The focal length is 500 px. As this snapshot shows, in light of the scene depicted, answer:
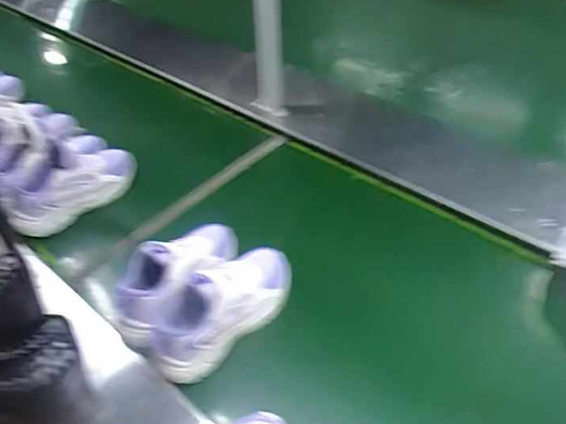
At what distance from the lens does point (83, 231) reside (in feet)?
3.126

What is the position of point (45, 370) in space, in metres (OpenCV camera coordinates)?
(-0.291, 0.194, 0.598)

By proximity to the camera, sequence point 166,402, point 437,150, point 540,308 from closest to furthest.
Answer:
point 166,402, point 540,308, point 437,150

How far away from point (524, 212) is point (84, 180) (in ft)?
2.697

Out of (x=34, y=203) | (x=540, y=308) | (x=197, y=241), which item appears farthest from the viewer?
(x=34, y=203)

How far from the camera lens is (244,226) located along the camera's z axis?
3.240 ft

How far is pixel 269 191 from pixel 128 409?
512 mm

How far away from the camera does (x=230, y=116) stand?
1239mm

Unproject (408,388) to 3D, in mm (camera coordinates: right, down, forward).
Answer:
(198, 280, 794)

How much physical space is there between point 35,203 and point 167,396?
1.530ft

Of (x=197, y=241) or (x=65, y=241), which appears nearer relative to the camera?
(x=197, y=241)

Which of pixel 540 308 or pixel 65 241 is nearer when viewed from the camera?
pixel 540 308

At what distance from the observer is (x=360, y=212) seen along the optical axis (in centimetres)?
98.7

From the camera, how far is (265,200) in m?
1.024

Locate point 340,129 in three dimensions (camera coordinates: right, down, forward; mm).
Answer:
(130, -186, 1131)

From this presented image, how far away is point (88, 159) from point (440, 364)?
758 millimetres

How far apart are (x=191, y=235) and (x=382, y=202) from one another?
38.7 cm

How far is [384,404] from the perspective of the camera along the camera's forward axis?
31.55 inches

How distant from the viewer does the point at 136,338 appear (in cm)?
71.9

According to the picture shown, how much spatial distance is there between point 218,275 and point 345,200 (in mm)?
359

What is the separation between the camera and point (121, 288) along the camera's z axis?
2.240ft

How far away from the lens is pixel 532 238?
874 mm

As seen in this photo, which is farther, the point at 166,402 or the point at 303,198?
the point at 303,198
